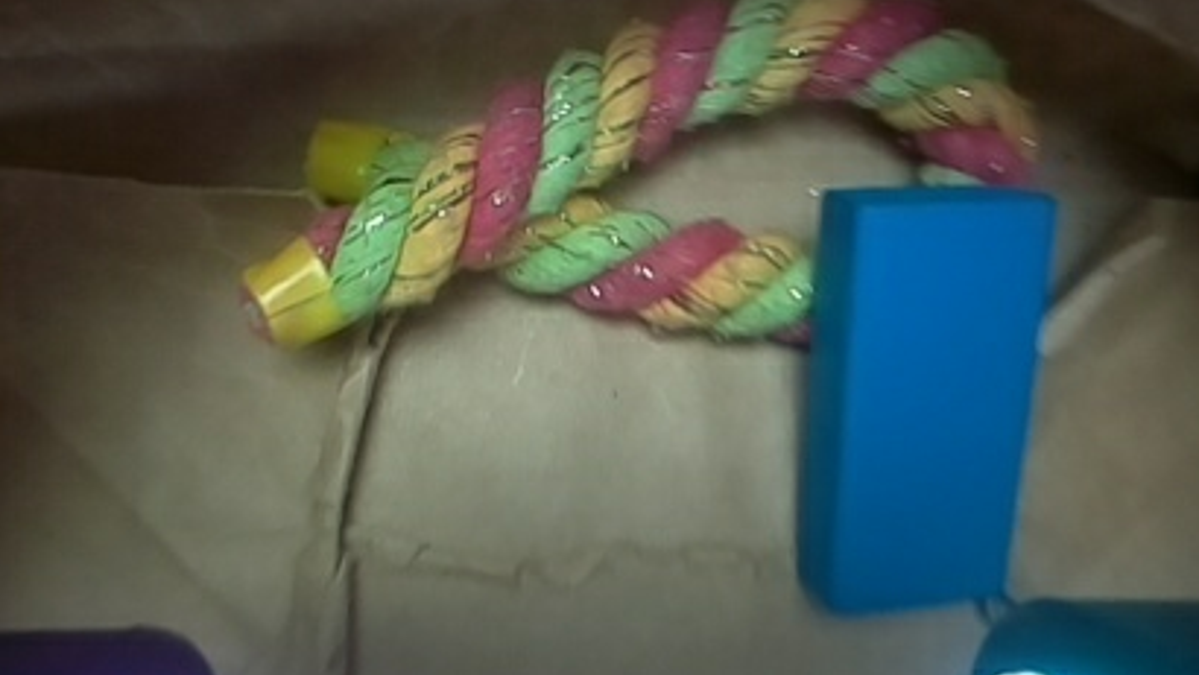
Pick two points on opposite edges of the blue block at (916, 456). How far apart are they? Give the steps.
Physical size ≈ 6.1 cm
Opposite edges: (904, 609), (939, 192)
Size in pixels = √((939 − 904)² + (609 − 192)²) = 418 px
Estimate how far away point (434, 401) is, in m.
0.150
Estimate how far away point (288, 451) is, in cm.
14.7
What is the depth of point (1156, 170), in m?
0.162
